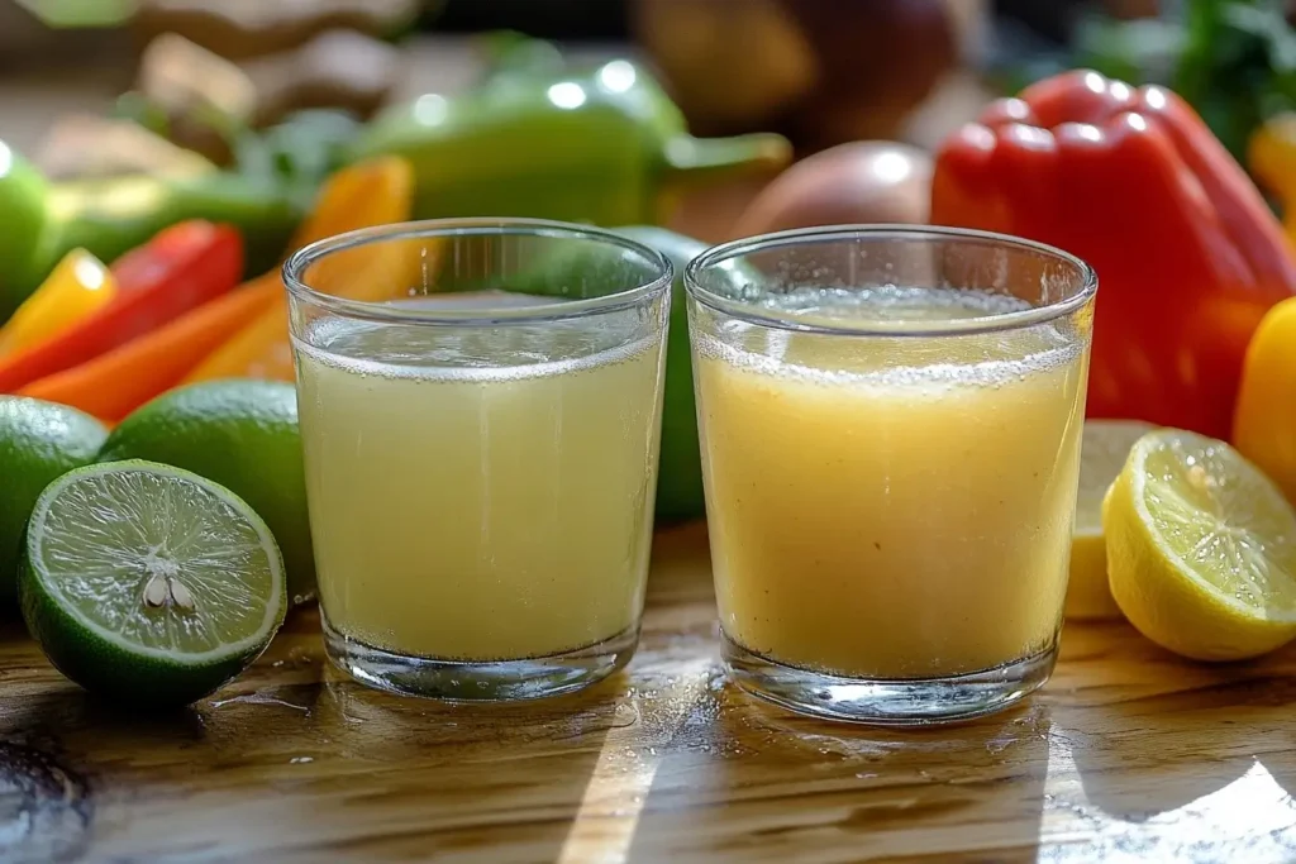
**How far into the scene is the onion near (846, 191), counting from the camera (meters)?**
0.629

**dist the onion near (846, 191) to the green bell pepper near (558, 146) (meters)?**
0.113

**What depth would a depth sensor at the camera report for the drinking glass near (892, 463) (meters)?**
0.437

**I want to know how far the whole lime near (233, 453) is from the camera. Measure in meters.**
0.493

